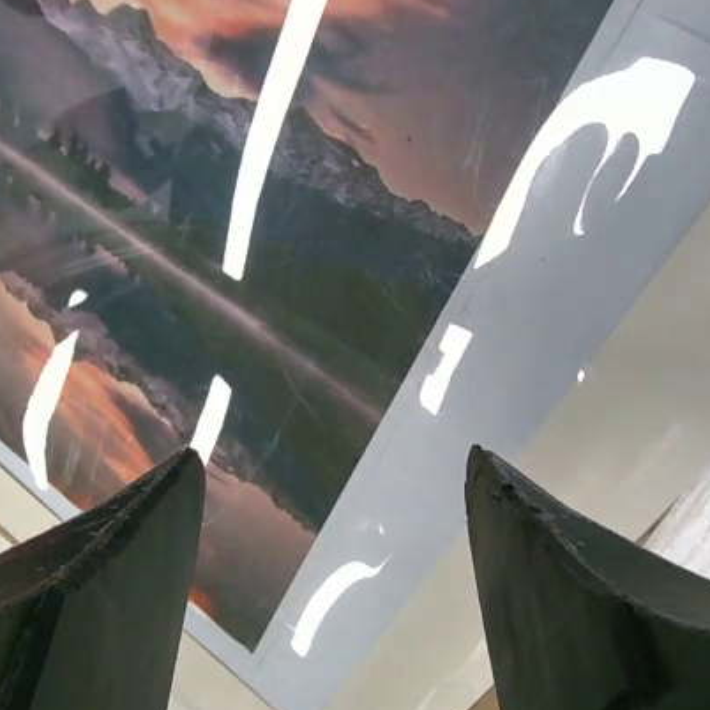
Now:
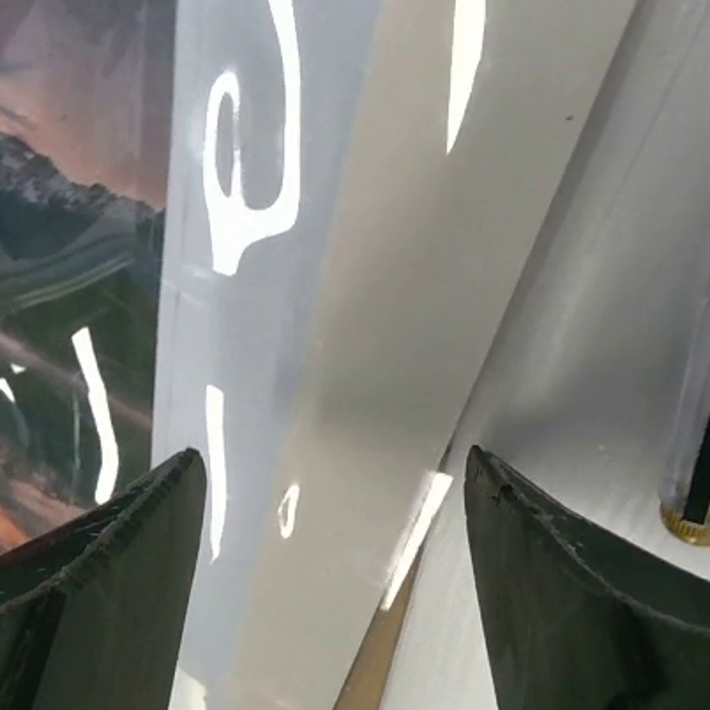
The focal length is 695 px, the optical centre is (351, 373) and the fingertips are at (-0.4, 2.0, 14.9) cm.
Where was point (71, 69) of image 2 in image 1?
[436, 103]
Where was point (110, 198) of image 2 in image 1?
[428, 214]
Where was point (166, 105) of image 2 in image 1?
[523, 150]
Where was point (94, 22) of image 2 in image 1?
[481, 71]
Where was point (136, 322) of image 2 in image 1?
[406, 326]
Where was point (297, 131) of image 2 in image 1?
[647, 189]
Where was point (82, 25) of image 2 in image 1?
[466, 71]
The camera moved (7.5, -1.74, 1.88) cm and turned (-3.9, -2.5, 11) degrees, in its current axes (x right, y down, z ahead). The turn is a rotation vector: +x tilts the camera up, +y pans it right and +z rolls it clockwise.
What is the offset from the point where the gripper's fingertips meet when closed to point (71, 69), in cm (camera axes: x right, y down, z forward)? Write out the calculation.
In image 1: (436, 103)
Lens distortion: small
Without the rotation = (436, 103) rotated by (3.9, 2.5, -11) degrees = (410, 31)
Shift in x = 410 - 71 = 339 px
Pixels from centre = 410 - 351 = 59 px
Depth = (focal length * move right - pixels from centre * move ahead) / shift = (695 * 7.5 - 59 * 1.88) / 339 = (5212.5 - 110.92) / 339 = 5101.58 / 339 = 15.0 cm
Right of the camera = (x - centre x) * depth / focal length = (71 - 351) * 15.0 / 695 = -6.0 cm
Down from the camera = (y - centre y) * depth / focal length = (69 - 373) * 15.0 / 695 = -6.6 cm
Offset = (right, down, depth) - fingertips = (-6.0, -6.6, 15.0) - (-0.4, 2.0, 14.9) = (-5.6, -8.6, 0.1) cm
Between the fingers? no
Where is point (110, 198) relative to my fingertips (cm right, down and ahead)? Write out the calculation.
In image 1: (428, 214)
Lens distortion: small
Without the rotation = (428, 214) rotated by (3.9, 2.5, -11) degrees = (423, 148)
Shift in x = 423 - 110 = 313 px
Pixels from centre = 423 - 351 = 72 px
Depth = (focal length * move right - pixels from centre * move ahead) / shift = (695 * 7.5 - 72 * 1.88) / 313 = (5212.5 - 135.36) / 313 = 5077.14 / 313 = 16.2 cm
Right of the camera = (x - centre x) * depth / focal length = (110 - 351) * 16.2 / 695 = -5.6 cm
Down from the camera = (y - centre y) * depth / focal length = (198 - 373) * 16.2 / 695 = -4.1 cm
Offset = (right, down, depth) - fingertips = (-5.6, -4.1, 16.2) - (-0.4, 2.0, 14.9) = (-5.2, -6.1, 1.3) cm
Between the fingers? no
